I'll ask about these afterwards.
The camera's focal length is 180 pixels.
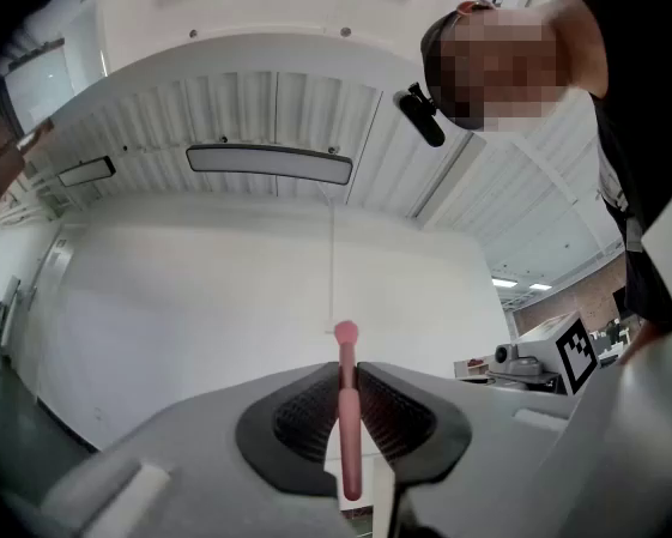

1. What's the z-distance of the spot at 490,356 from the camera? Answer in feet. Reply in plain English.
Somewhere near 4.0 feet.
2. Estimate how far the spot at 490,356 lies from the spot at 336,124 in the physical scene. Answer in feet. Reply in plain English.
Somewhere around 8.1 feet.
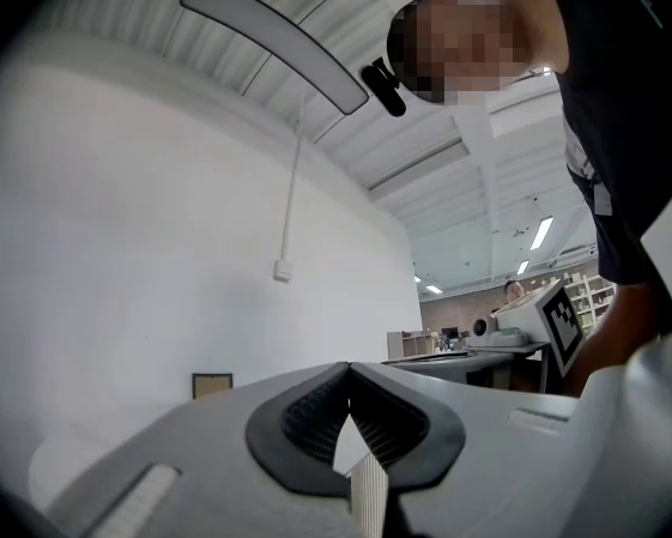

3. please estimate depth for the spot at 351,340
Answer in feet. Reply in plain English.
It's roughly 3.9 feet from the lens.
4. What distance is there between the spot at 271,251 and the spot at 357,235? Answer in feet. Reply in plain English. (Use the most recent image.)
Approximately 3.0 feet.
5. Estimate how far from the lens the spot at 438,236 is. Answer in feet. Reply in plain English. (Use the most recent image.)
Somewhere near 10.2 feet.
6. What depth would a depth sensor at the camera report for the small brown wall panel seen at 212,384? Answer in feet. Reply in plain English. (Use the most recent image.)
The small brown wall panel seen at 212,384 sits about 1.8 feet away.
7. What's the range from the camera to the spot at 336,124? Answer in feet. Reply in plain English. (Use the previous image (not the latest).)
Somewhere near 4.3 feet.
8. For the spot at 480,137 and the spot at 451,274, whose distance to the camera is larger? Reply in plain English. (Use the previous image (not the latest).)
Farther: the spot at 451,274
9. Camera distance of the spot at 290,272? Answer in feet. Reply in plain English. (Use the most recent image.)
3.2 feet from the camera.
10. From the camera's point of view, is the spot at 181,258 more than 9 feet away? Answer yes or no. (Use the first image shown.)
No.
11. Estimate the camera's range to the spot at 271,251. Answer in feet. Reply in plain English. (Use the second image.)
Roughly 3.2 feet from the viewpoint.
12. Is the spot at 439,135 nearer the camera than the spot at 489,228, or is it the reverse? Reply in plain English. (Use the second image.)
Should be the spot at 439,135.
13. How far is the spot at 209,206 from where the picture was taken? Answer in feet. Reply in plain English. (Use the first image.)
5.6 feet from the camera.
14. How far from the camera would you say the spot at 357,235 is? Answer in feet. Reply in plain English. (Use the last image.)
The depth is 5.5 feet.
